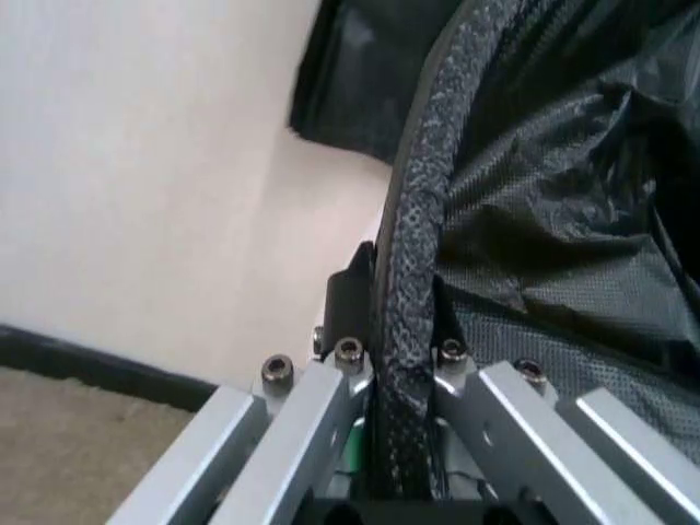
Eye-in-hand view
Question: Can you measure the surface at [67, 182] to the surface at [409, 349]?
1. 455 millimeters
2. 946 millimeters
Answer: 1

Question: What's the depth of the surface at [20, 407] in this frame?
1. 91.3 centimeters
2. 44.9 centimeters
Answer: 2

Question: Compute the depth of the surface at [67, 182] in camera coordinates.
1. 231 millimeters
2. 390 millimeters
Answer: 2

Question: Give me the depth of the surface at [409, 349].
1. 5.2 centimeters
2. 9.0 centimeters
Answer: 2

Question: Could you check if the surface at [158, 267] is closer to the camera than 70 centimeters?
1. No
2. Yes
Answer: 2

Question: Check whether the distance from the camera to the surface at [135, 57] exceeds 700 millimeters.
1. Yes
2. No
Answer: 2

